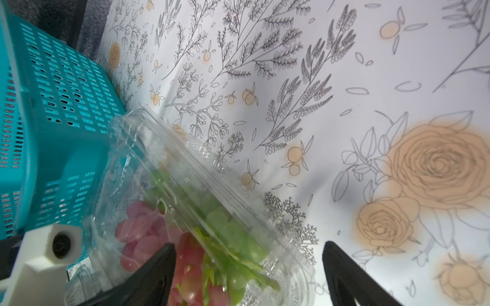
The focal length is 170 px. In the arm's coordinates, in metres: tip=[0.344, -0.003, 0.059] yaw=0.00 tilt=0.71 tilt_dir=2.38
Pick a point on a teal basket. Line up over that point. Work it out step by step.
Teal basket: at (53, 105)
Going straight down, the gripper lands at: (281, 222)
Gap right in the picture ~ -0.201 m
Gap up in the picture ~ 0.094 m
Picture right, in the arm's axes = (cos(yaw), sin(yaw)) = (cos(0.00), sin(0.00)) = (1.000, 0.000)
Picture up, in the arm's axes = (-sin(yaw), cos(yaw)) = (0.000, 1.000)
Move = gap right * picture right + gap up * picture up = -0.201 * (1.000, 0.000) + 0.094 * (0.000, 1.000) = (-0.201, 0.094) m
New position = tip + move = (0.344, -0.003) + (-0.201, 0.094) = (0.143, 0.091) m
Length of the move = sqrt((-0.201)**2 + 0.094**2) = 0.222 m
Lined up to begin with (within 0.02 m)? 0.222 >= 0.02, so no
